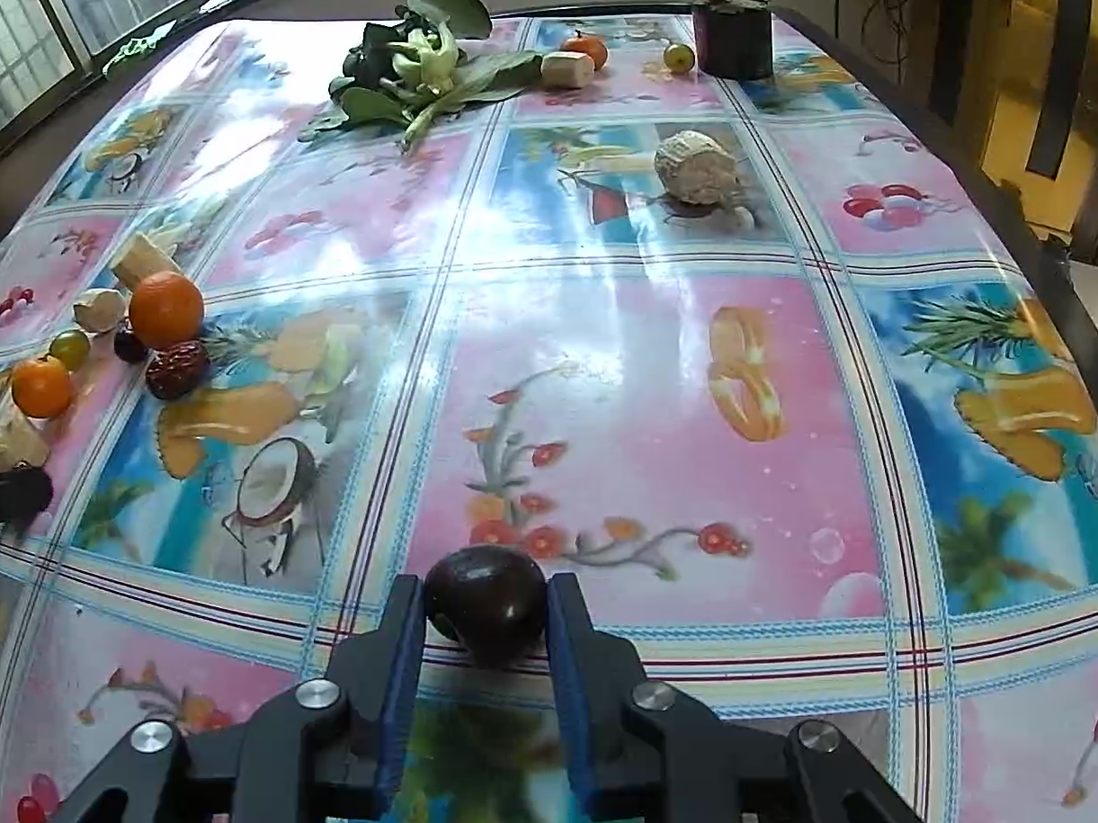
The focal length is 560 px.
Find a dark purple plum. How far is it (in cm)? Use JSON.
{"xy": [486, 605], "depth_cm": 11.0}
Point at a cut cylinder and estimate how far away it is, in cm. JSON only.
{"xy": [566, 68], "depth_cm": 29.2}
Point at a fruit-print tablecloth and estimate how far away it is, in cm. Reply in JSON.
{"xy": [623, 365], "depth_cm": 16.6}
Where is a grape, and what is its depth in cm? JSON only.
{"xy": [679, 55], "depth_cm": 28.9}
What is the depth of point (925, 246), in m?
0.162
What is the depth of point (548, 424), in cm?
16.1
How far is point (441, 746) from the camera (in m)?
0.117
